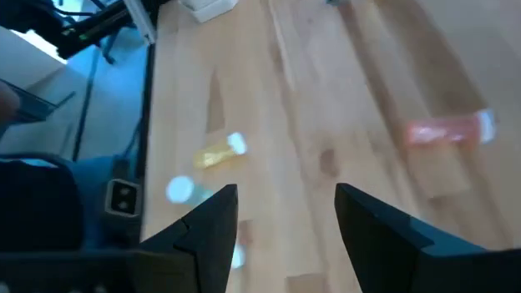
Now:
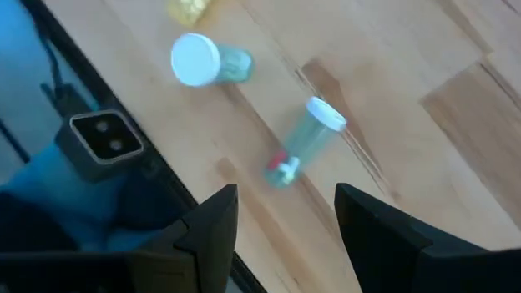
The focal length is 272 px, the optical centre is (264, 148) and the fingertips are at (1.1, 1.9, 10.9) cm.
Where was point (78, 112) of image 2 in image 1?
[120, 177]
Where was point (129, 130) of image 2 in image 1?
[135, 201]
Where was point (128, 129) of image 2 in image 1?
[135, 200]
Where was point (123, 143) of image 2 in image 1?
[128, 206]
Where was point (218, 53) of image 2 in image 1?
[191, 191]
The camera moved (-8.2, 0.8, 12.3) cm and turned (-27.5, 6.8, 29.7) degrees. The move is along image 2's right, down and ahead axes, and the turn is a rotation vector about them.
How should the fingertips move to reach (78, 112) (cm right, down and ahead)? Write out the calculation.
Same point in image 1: (120, 177)
Lens distortion: small, but the point shifts too little to triangulate reliably
Depth by eye: about 21.6 cm
Right of the camera: about -15.0 cm
Down from the camera: about -2.9 cm
Offset = (right, down, depth) - fingertips = (-15.0, -2.9, 21.6) - (1.1, 1.9, 10.9) = (-16.1, -4.8, 10.7) cm
Between the fingers? no
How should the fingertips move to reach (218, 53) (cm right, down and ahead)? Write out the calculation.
Same point in image 1: (191, 191)
Lens distortion: small
Corrected for the turn = (191, 191) rotated by (27.5, -6.8, -29.7) degrees = (154, 104)
Shift in x = 154 - 218 = -64 px
Pixels from centre = 154 - 264 = -110 px
Depth = (focal length * move right - pixels from centre * move ahead) / shift = (272 * (-8.2) - (-110) * 12.3) / (-64) = (-2230.4 - (-1353)) / (-64) = -877.4 / (-64) = 13.7 cm
Right of the camera = (x - centre x) * depth / focal length = (218 - 264) * 13.7 / 272 = -2.3 cm
Down from the camera = (y - centre y) * depth / focal length = (53 - 148) * 13.7 / 272 = -4.8 cm
Offset = (right, down, depth) - fingertips = (-2.3, -4.8, 13.7) - (1.1, 1.9, 10.9) = (-3.4, -6.7, 2.8) cm
Between the fingers? no
